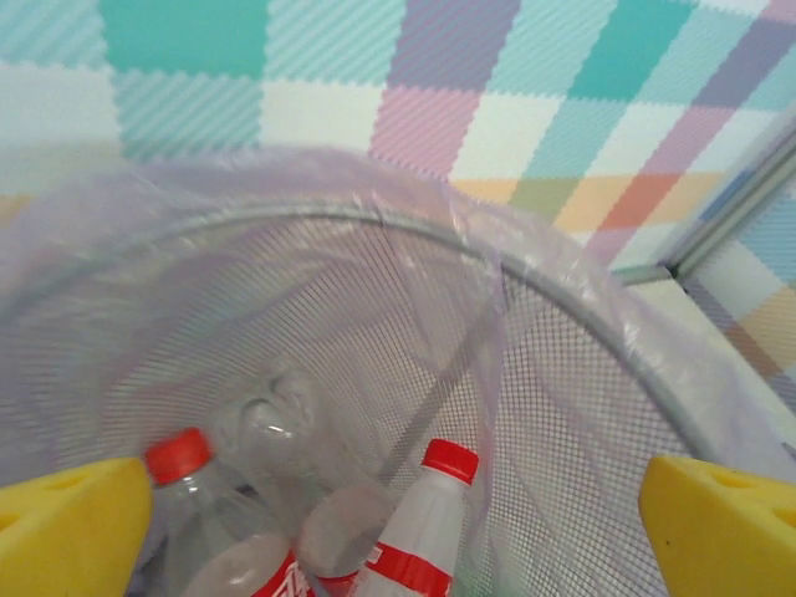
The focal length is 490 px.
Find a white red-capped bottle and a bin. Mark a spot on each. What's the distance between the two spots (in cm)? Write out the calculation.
White red-capped bottle: pixel (429, 529), depth ≈ 24.7 cm
Bin: pixel (373, 286), depth ≈ 22.3 cm
Offset across the image ≈ 12.6 cm
Depth offset = 24.7 − 22.3 = 2.4 cm
Straight-line distance = √(offset across the image² + depth offset²) = √(12.6² + 2.4²) = 12.8 cm
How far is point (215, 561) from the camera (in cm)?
24.0
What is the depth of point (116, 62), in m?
0.273
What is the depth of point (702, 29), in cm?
42.3
